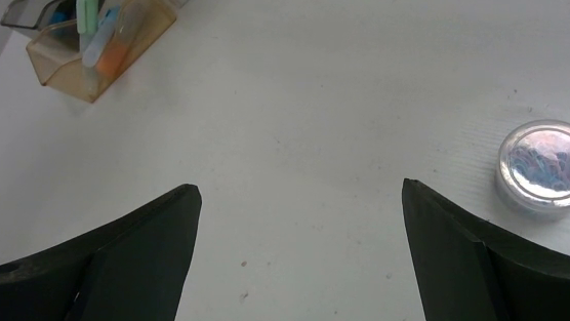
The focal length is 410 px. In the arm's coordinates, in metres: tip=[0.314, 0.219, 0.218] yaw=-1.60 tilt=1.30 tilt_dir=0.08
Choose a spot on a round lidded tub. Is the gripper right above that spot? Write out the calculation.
Round lidded tub: pixel (551, 164)
Going straight down, the gripper lands at: (399, 253)
Gap right in the picture ≈ 0.108 m
Gap up in the picture ≈ 0.042 m
Picture right, in the arm's axes = (cos(yaw), sin(yaw)) = (cos(-1.60), sin(-1.60)) = (-0.029, -1.000)
Picture up, in the arm's axes = (-sin(yaw), cos(yaw)) = (1.000, -0.029)
Move = gap right · picture right + gap up · picture up = 0.108 · (-0.029, -1.000) + 0.042 · (1.000, -0.029) = (0.039, -0.109) m
New position = tip + move = (0.314, 0.219) + (0.039, -0.109) = (0.353, 0.110) m
Distance to move = √(0.039² + (-0.109)²) = 0.116 m
Lined up (within 0.02 m)? 0.116 ≥ 0.02, so no
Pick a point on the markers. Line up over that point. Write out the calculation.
Markers: pixel (92, 28)
Going straight down, the gripper lands at: (399, 253)
Gap right in the picture ≈ -0.328 m
Gap up in the picture ≈ 0.271 m
Picture right, in the arm's axes = (cos(yaw), sin(yaw)) = (cos(-1.60), sin(-1.60)) = (-0.029, -1.000)
Picture up, in the arm's axes = (-sin(yaw), cos(yaw)) = (1.000, -0.029)
Move = gap right · picture right + gap up · picture up = -0.328 · (-0.029, -1.000) + 0.271 · (1.000, -0.029) = (0.281, 0.320) m
New position = tip + move = (0.314, 0.219) + (0.281, 0.320) = (0.595, 0.539) m
Distance to move = √(0.281² + 0.320²) = 0.426 m
Lined up already (within 0.02 m)? 0.426 ≥ 0.02, so no
